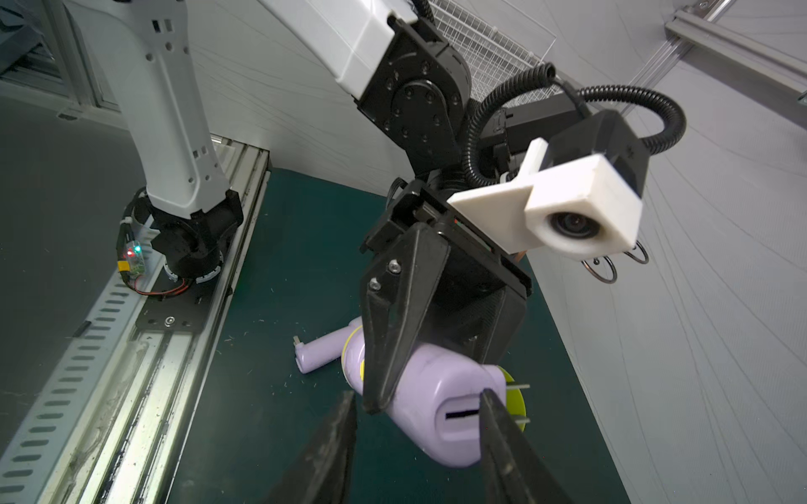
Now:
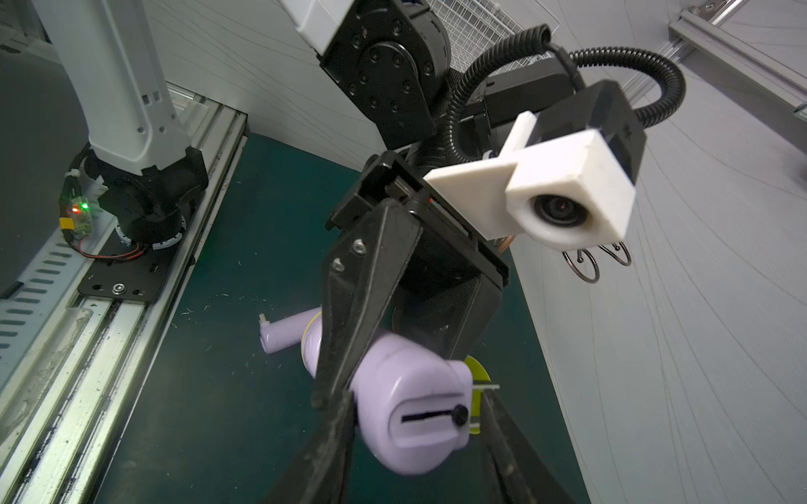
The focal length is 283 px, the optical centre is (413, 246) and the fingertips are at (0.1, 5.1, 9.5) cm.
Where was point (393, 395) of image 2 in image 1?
[436, 394]
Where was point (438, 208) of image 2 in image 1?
[462, 227]
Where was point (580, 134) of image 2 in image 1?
[587, 158]
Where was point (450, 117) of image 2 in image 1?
[468, 144]
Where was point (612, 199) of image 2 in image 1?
[620, 213]
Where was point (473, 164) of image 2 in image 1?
[493, 187]
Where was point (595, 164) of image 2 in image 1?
[602, 184]
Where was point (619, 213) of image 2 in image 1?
[628, 224]
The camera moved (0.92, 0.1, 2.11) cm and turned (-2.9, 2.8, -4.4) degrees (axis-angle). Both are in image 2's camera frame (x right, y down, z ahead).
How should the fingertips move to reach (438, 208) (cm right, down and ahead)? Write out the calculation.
Same point in image 1: (462, 227)
Lens distortion: small
With the camera's turn undone = (462, 227) rotated by (2.9, -2.8, 4.4) degrees = (450, 216)
Parallax in x = 450 − 438 = 12 px
Pixels from centre = 450 − 413 = 37 px
Depth = (focal length × move right − pixels from centre × move ahead) ÷ parallax = (283 × 0.92 − 37 × 2.11) ÷ 12 = (260.36 − 78.07) ÷ 12 = 182.29 ÷ 12 = 15.2 cm
Right of the camera = (x − centre x) × depth ÷ focal length = (438 − 413) × 15.2 ÷ 283 = 1.3 cm
Down from the camera = (y − centre y) × depth ÷ focal length = (208 − 246) × 15.2 ÷ 283 = -2.0 cm
From the fingertips = (right, down, depth) − fingertips = (1.3, -2.0, 15.2) − (0.1, 5.1, 9.5) = (1.2, -7.1, 5.7) cm
If I closed now, would that point be between the fingertips? no
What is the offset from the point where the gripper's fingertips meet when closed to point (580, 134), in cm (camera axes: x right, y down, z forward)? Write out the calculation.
Same point in image 1: (587, 158)
Lens distortion: small
With the camera's turn undone = (587, 158) rotated by (2.9, -2.8, 4.4) degrees = (578, 158)
Parallax in y = 158 − 134 = 24 px
Pixels from centre = 158 − 246 = -88 px
Depth = (focal length × move down − pixels from centre × move ahead) ÷ parallax = (283 × 0.1 − (-88) × 2.11) ÷ 24 = (28.3 − (-185.68)) ÷ 24 = 213.98 ÷ 24 = 8.9 cm
Right of the camera ≈ 5.3 cm
Down from the camera ≈ -3.3 cm
From the fingertips = (right, down, depth) − fingertips = (5.3, -3.3, 8.9) − (0.1, 5.1, 9.5) = (5.2, -8.4, -0.6) cm
If I closed now, would that point be between the fingertips? no
